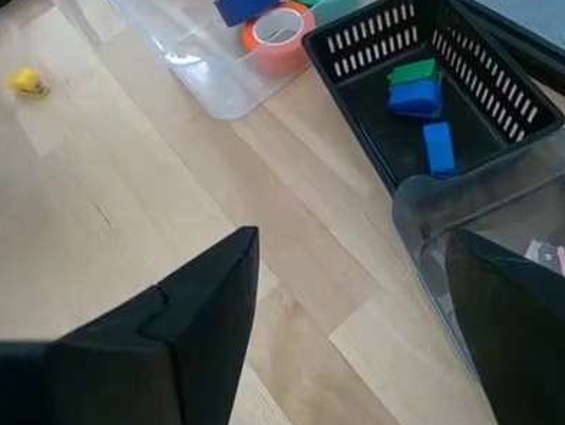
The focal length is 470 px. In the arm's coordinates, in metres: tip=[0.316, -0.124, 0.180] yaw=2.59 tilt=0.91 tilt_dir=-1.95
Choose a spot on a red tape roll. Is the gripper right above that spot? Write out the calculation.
Red tape roll: pixel (273, 33)
Going straight down, the gripper lands at: (404, 366)
Gap right in the image ≈ -0.084 m
Gap up in the image ≈ 0.262 m
Image right, in the arm's axes = (cos(yaw), sin(yaw)) = (cos(2.59), sin(2.59)) = (-0.852, 0.524)
Image up, in the arm's axes = (-sin(yaw), cos(yaw)) = (-0.524, -0.852)
Move = gap right × image right + gap up × image up = -0.084 × (-0.852, 0.524) + 0.262 × (-0.524, -0.852) = (-0.066, -0.267) m
Goal = tip + move = (0.316, -0.124) + (-0.066, -0.267) = (0.250, -0.391) m
Distance to move = √((-0.066)² + (-0.267)²) = 0.275 m
Lined up (within 0.02 m)? 0.275 ≥ 0.02, so no
